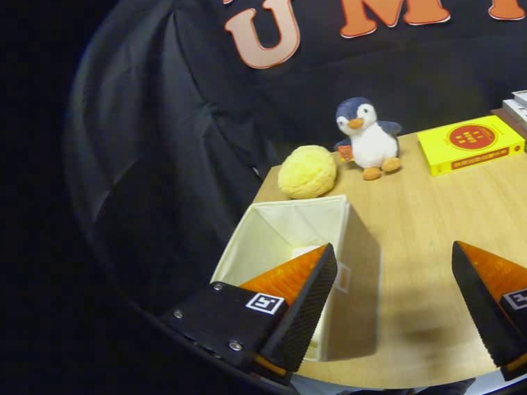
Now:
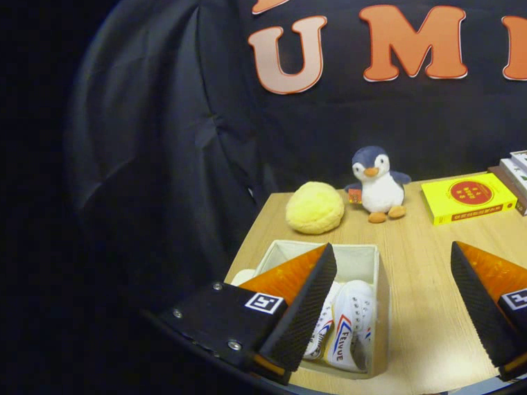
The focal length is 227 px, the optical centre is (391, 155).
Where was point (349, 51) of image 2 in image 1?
[322, 15]
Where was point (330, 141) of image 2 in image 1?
[321, 105]
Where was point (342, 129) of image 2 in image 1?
[331, 91]
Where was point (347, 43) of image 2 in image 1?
[319, 8]
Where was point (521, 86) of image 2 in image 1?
[513, 26]
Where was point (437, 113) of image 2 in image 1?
[425, 61]
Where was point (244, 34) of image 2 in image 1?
[220, 23]
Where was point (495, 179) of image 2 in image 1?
[498, 121]
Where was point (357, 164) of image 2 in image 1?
[340, 118]
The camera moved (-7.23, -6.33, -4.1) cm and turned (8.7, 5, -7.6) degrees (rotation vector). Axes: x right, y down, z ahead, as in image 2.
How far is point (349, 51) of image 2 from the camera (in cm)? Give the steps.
In image 1: (322, 15)
Lens distortion: too large to triangulate
Depth ≈ 67.7 cm
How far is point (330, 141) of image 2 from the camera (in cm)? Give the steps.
In image 1: (321, 105)
Lens distortion: too large to triangulate
Depth ≈ 82.0 cm
